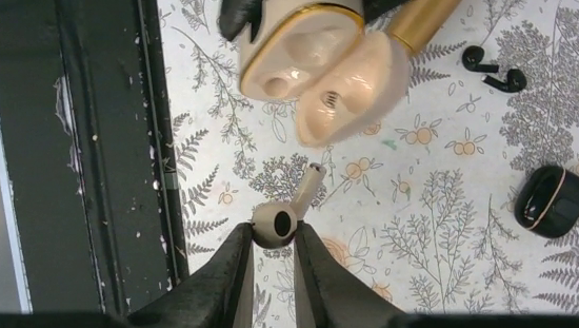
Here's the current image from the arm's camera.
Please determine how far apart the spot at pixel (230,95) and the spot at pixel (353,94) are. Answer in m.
0.238
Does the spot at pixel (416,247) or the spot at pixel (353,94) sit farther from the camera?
spot at pixel (416,247)
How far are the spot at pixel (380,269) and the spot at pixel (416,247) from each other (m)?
0.034
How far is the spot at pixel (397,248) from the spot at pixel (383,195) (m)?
0.044
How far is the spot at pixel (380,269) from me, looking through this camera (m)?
0.369
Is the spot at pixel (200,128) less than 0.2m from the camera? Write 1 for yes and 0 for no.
0
